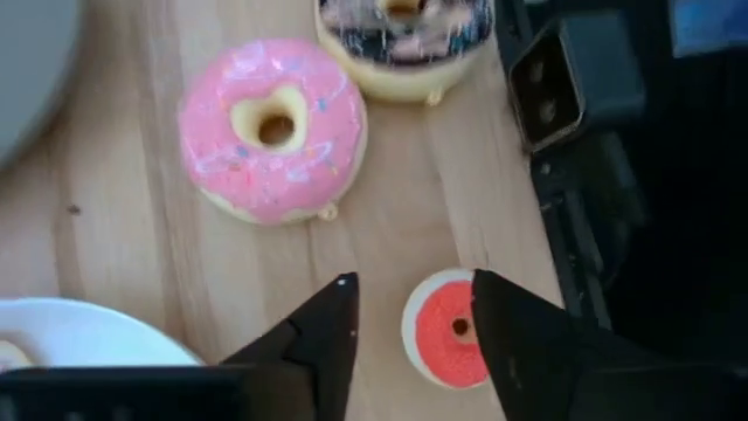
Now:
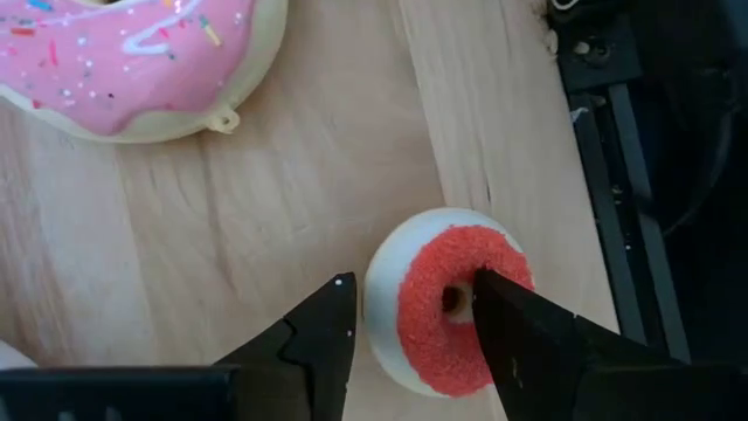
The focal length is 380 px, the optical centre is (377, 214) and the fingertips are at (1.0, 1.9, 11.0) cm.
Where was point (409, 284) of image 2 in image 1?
[424, 313]
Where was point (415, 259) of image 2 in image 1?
[431, 298]
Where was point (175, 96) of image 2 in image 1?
[309, 202]
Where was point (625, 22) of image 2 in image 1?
[572, 159]
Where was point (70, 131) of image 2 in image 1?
[243, 218]
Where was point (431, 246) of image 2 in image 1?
[443, 291]
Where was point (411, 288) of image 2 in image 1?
[426, 316]
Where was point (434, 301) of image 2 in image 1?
[443, 325]
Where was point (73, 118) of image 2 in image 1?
[253, 213]
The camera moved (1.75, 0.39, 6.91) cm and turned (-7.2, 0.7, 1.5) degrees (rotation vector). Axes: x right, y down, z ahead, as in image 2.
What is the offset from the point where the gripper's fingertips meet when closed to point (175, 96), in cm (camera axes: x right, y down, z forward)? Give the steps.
Same point in image 1: (309, 202)
Lens distortion: small
Without the rotation = (309, 202) rotated by (7.2, -0.7, -1.5) degrees = (302, 156)
Shift in x = 302 − 175 = 127 px
Pixels from centre = 302 − 377 = -75 px
Depth = (focal length × move right − pixels from centre × move ahead) ÷ shift = (380 × 1.75 − (-75) × 6.91) ÷ 127 = (665 − (-518.25)) ÷ 127 = 1183.25 ÷ 127 = 9.3 cm
Right of the camera = (x − centre x) × depth ÷ focal length = (175 − 377) × 9.3 ÷ 380 = -4.9 cm
Down from the camera = (y − centre y) × depth ÷ focal length = (96 − 214) × 9.3 ÷ 380 = -2.9 cm
Offset = (right, down, depth) − fingertips = (-4.9, -2.9, 9.3) − (1.0, 1.9, 11.0) = (-5.9, -4.8, -1.7) cm
Would the fingertips close on that exact spot? no
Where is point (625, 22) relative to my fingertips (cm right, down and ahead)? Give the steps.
Same point in image 1: (572, 159)
Lens distortion: small
Without the rotation = (572, 159) rotated by (7.2, -0.7, -1.5) degrees = (569, 104)
Shift in y = 104 − 22 = 82 px
Pixels from centre = 104 − 214 = -110 px
Depth = (focal length × move down − pixels from centre × move ahead) ÷ shift = (380 × 0.39 − (-110) × 6.91) ÷ 82 = (148.2 − (-760.1)) ÷ 82 = 908.3 ÷ 82 = 11.1 cm
Right of the camera ≈ 7.4 cm
Down from the camera ≈ -5.7 cm
Offset = (right, down, depth) − fingertips = (7.4, -5.7, 11.1) − (1.0, 1.9, 11.0) = (6.4, -7.6, 0.1) cm
Would the fingertips close on that exact spot? no
